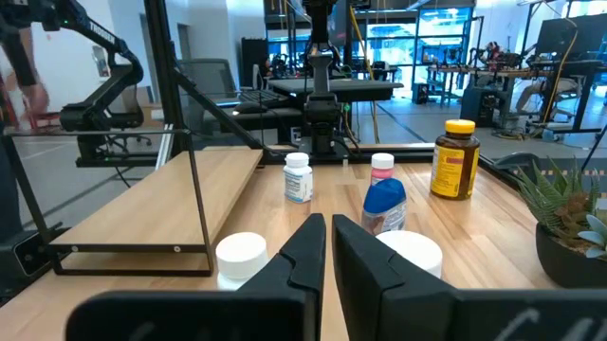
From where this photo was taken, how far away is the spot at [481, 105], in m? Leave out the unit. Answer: 4.731
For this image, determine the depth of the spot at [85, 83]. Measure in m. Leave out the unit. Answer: 3.284
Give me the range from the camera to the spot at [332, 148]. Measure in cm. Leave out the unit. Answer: 78.0
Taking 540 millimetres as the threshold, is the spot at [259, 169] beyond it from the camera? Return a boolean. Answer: True
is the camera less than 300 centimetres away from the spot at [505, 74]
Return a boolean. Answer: False
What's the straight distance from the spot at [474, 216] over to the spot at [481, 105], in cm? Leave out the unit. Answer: 504.3
